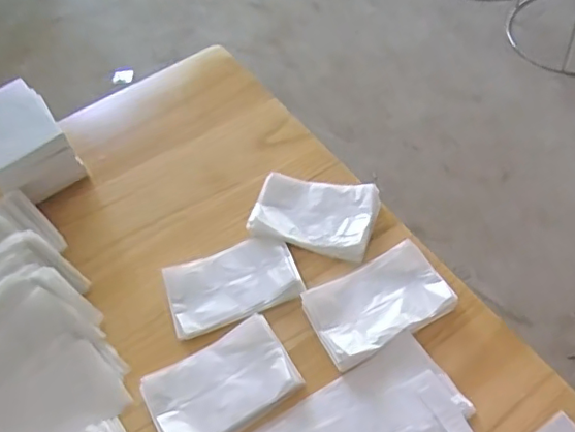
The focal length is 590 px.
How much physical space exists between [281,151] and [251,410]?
11.96 inches

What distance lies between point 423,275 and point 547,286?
593 millimetres

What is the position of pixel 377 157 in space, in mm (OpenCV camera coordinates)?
(196, -127, 1276)

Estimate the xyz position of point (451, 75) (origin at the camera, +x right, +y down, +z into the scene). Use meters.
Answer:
(0.395, -0.337, 1.398)

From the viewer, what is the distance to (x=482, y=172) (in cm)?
121.8

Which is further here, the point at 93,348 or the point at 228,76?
the point at 228,76

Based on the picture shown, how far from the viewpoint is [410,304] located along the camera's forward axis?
21.64 inches

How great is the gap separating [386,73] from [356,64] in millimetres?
80

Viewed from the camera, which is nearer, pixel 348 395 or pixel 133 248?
pixel 348 395

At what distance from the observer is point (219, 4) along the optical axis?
1625mm

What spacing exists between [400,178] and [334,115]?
221mm

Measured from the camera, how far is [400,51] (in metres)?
1.484

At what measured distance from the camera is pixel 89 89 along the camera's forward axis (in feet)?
4.975

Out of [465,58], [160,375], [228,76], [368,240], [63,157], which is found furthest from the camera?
[465,58]

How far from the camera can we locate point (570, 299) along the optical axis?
3.379 feet

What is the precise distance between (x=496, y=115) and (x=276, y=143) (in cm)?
77.4

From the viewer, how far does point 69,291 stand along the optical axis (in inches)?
22.58

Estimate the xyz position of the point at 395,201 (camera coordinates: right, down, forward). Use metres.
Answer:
(0.225, -0.031, 1.211)

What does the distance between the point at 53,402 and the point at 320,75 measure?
3.578 feet

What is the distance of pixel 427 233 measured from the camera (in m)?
1.161

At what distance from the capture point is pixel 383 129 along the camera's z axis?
1315 mm

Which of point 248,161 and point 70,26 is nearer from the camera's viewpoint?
point 248,161

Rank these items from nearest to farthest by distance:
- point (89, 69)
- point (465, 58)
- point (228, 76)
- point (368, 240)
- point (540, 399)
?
1. point (540, 399)
2. point (368, 240)
3. point (228, 76)
4. point (465, 58)
5. point (89, 69)
